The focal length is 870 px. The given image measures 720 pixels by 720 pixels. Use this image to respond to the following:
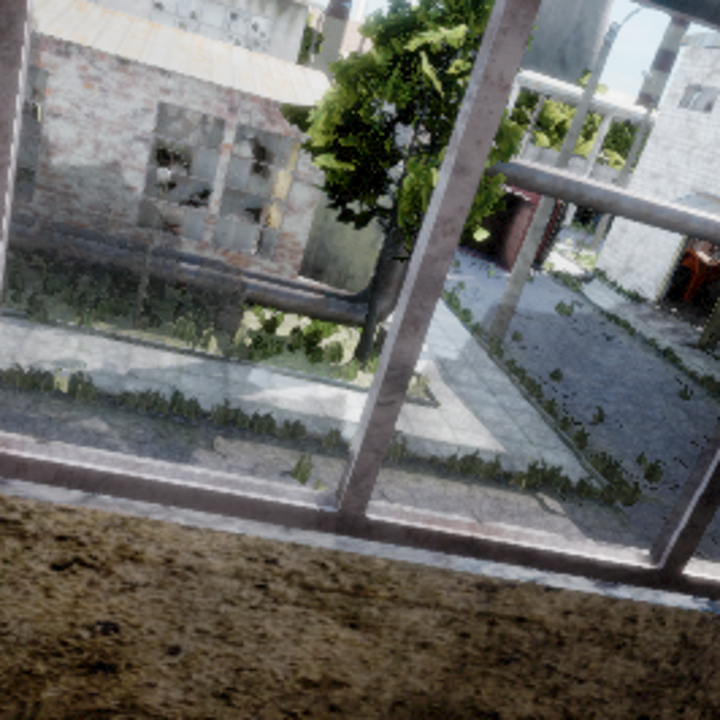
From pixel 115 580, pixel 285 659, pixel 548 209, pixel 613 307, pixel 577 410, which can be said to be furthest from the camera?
pixel 613 307

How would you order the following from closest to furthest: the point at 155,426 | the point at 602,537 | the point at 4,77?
the point at 4,77, the point at 155,426, the point at 602,537

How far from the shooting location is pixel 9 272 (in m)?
20.2

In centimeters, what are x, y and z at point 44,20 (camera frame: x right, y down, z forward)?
(-781, -815, 2222)

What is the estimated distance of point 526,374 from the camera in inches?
981

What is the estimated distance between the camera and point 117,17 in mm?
25749

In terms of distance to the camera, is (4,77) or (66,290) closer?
(4,77)

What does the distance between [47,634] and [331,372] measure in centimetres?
1824

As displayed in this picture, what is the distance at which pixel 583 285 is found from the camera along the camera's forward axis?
42.5 meters

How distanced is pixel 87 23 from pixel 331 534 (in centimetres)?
2439

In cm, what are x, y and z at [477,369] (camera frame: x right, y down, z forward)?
(315, 42, 2400)

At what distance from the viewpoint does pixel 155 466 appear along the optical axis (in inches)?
80.9

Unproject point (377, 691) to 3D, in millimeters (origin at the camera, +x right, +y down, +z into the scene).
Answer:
(46, 906, 2253)

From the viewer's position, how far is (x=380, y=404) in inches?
80.0

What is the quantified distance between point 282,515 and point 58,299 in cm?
1869

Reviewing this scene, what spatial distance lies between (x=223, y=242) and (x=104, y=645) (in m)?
27.5

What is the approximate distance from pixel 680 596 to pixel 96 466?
161 centimetres

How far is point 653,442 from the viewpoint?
2242 centimetres

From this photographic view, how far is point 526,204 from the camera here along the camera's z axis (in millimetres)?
39676

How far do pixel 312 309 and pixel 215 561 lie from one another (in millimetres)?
19014

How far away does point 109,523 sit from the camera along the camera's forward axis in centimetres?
194

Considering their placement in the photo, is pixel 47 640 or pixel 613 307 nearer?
pixel 47 640

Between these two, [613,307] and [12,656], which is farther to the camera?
[613,307]
